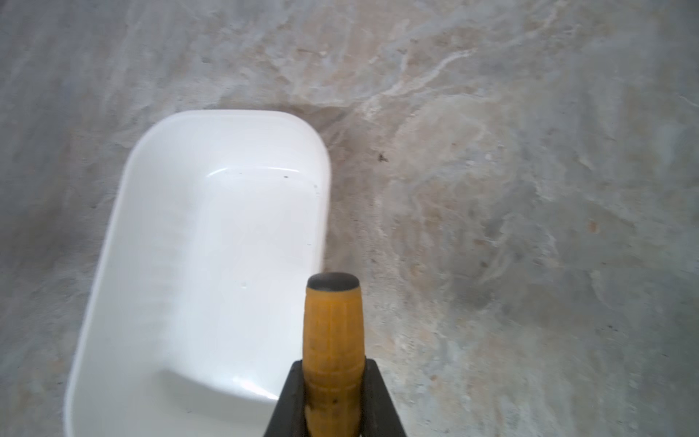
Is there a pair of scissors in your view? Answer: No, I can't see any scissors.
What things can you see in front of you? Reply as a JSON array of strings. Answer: ["white rectangular plastic bin", "orange-brown cylindrical object with a dark end", "dark gripper fingers", "grey marbled surface"]
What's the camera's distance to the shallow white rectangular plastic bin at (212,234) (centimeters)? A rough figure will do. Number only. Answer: 24
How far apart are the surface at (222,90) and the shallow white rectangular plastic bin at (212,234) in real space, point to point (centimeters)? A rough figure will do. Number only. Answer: 15
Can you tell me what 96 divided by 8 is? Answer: 12
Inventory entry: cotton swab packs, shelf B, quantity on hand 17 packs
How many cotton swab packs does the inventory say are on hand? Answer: 17 packs
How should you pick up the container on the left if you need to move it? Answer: Grip it gently by its rim and keep it level while lifting.
